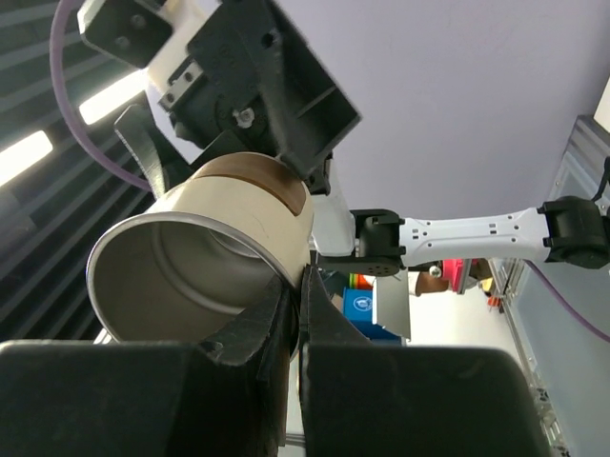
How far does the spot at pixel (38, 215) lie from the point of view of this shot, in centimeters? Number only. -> 209.9
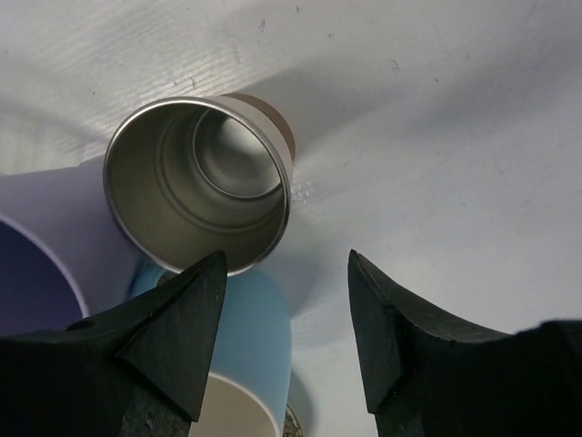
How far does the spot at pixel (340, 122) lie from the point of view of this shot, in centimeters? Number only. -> 20.8
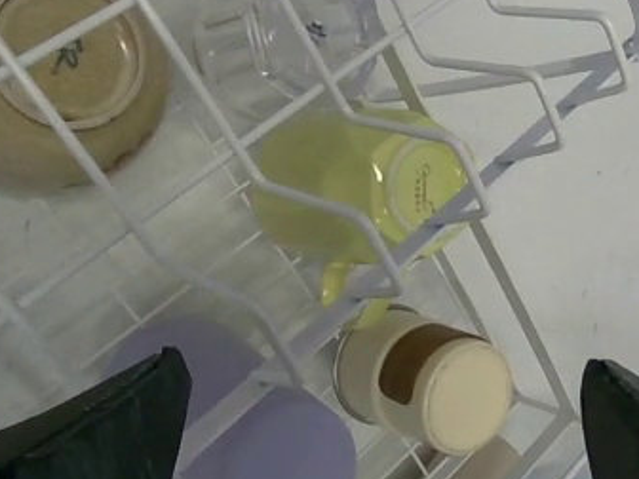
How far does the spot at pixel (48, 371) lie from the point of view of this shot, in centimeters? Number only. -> 41.6
